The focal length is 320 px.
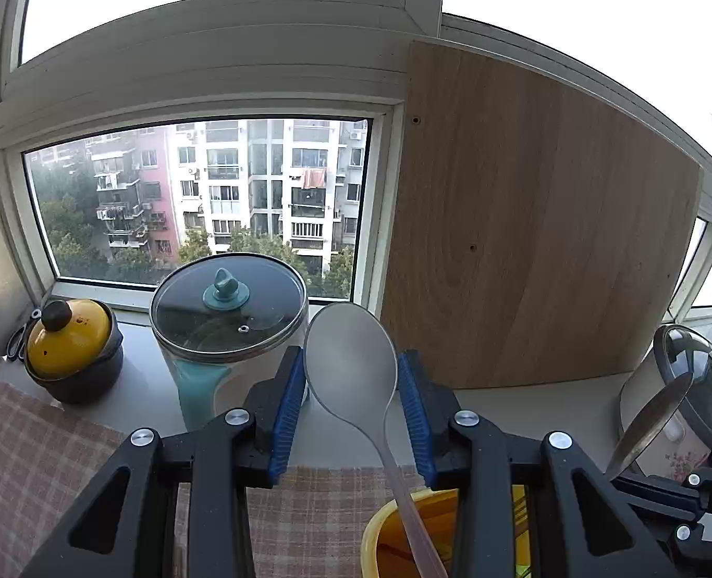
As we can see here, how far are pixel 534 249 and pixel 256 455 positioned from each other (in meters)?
0.355

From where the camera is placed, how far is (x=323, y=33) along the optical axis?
23.7cm

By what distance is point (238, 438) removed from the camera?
0.072 metres

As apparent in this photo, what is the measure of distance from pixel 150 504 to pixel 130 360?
452mm

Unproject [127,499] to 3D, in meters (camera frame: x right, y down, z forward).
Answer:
(-0.047, 0.044, 0.043)

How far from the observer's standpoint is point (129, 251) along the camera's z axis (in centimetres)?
44.9

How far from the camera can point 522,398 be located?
1.342 feet

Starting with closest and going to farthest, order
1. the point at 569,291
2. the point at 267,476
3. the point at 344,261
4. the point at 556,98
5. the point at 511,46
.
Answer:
the point at 267,476
the point at 556,98
the point at 511,46
the point at 569,291
the point at 344,261

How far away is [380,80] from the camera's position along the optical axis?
26.8 centimetres

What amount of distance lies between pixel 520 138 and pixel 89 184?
0.613 m

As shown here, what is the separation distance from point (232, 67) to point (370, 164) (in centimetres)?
19.9

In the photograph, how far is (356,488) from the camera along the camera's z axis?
29.5 centimetres

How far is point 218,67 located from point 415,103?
20.4 cm

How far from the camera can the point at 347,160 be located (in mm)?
391

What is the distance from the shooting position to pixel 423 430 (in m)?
0.079

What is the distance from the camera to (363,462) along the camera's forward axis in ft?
1.065

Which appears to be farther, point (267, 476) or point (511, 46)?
point (511, 46)

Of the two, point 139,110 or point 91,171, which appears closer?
point 139,110

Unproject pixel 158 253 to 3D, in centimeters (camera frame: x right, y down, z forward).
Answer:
(-32.7, -5.5, 45.7)

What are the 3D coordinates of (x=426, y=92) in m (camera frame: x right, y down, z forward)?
(0.066, -0.182, 0.253)

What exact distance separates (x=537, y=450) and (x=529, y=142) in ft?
1.017

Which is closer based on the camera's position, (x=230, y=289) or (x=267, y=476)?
(x=267, y=476)

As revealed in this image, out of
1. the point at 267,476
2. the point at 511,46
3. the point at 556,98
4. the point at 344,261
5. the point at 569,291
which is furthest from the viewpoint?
the point at 344,261
